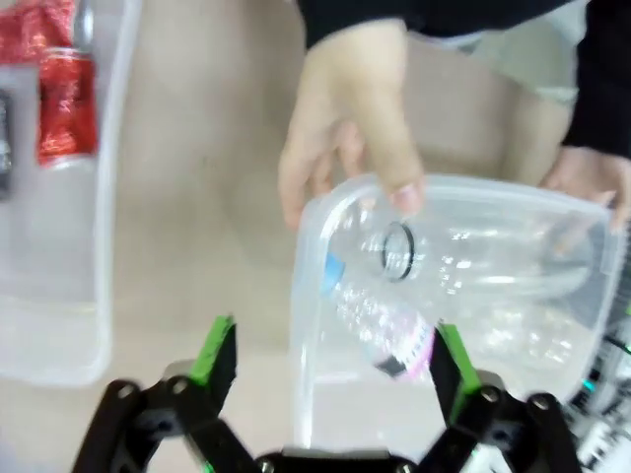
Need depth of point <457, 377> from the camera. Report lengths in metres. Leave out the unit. 0.110
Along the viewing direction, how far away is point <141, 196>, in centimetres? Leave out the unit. 31.0
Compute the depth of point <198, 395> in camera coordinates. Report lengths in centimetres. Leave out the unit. 9.8
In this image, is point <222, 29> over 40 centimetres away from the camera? Nope
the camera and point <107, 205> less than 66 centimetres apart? Yep
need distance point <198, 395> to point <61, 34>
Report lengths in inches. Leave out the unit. 13.4
